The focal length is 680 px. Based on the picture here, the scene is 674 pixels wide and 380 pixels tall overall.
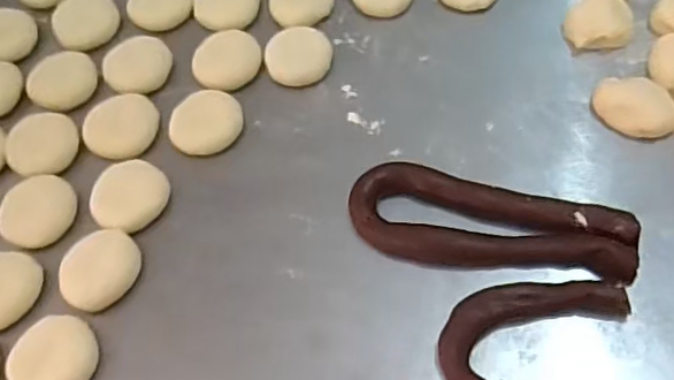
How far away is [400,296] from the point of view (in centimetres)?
57.1

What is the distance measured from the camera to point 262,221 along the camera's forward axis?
24.29 inches

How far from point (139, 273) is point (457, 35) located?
0.385m

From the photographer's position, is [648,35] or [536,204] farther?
[648,35]

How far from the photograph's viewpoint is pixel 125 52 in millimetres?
704

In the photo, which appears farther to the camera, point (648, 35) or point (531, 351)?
point (648, 35)

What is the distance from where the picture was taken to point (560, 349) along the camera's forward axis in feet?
1.734

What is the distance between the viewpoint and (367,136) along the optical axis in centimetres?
64.8

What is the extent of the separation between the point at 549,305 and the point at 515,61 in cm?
25.9

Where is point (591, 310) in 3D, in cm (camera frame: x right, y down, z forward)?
(20.2, 9.5, 52.3)

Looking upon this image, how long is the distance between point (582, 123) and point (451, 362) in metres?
0.264

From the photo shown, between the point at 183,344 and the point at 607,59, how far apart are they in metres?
0.480

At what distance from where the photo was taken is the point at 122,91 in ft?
2.305

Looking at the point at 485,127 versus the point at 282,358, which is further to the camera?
the point at 485,127

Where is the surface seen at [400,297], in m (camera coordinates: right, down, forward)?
(0.054, 0.090, 0.571)

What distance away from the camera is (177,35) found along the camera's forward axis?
74.1 centimetres

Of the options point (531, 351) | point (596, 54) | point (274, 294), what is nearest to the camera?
point (531, 351)

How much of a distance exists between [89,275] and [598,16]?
20.91 inches

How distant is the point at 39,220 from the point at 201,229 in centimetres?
14.6

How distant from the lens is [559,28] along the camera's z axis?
2.203 feet

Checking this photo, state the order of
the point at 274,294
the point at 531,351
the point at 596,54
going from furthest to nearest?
the point at 596,54 > the point at 274,294 > the point at 531,351

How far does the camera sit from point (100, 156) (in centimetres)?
67.4

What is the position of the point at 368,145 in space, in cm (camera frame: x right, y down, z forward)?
(3.1, -4.2, 64.2)
